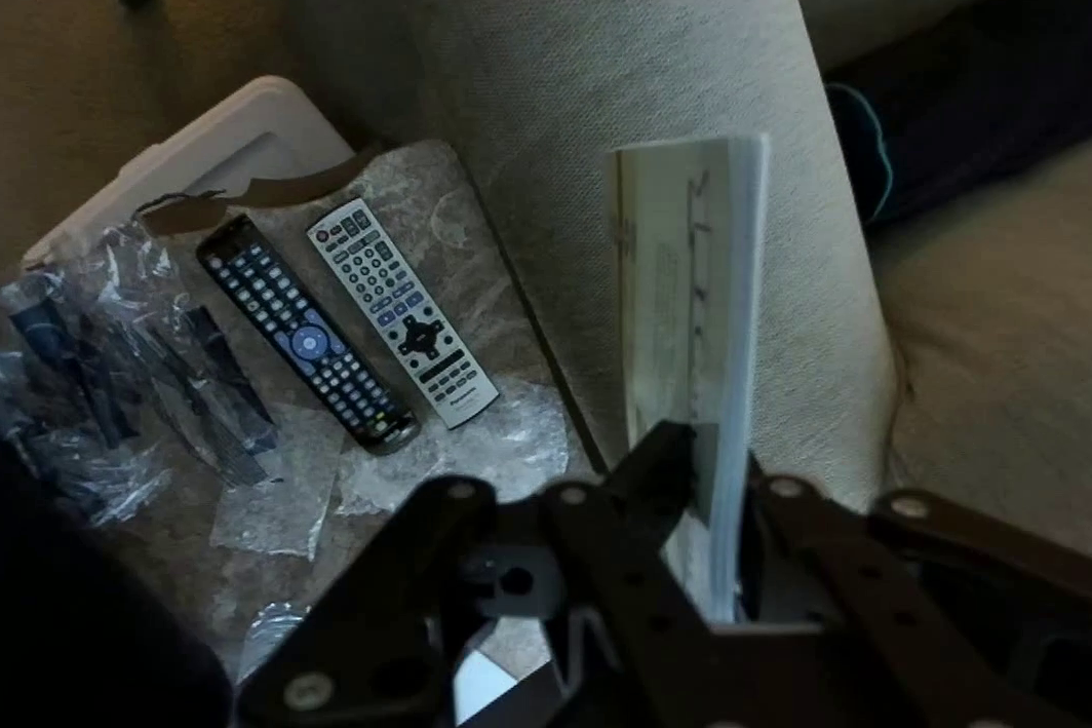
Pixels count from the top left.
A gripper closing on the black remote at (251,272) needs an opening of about two inches.
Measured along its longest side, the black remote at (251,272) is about eight inches.
